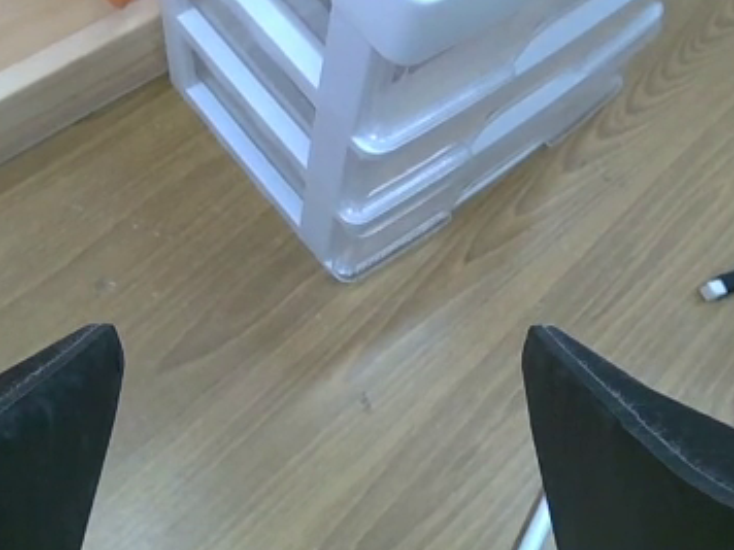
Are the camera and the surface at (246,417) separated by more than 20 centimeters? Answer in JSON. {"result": true}
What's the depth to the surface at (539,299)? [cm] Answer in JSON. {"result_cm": 46.0}
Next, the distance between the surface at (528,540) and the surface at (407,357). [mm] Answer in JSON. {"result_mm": 110}
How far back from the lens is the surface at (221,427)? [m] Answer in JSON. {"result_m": 0.411}
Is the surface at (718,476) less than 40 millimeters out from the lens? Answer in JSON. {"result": false}
